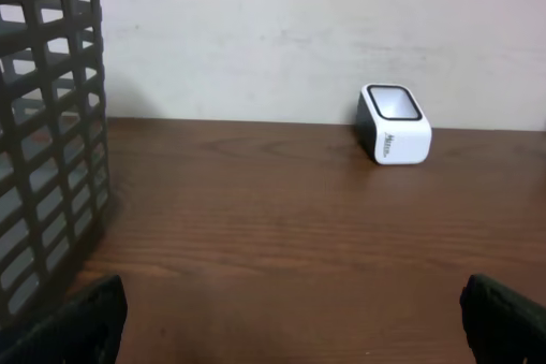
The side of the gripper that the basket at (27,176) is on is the left.
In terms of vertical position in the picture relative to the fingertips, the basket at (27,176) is further up.
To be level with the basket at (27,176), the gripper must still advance 107 millimeters.
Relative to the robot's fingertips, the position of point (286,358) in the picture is lower.
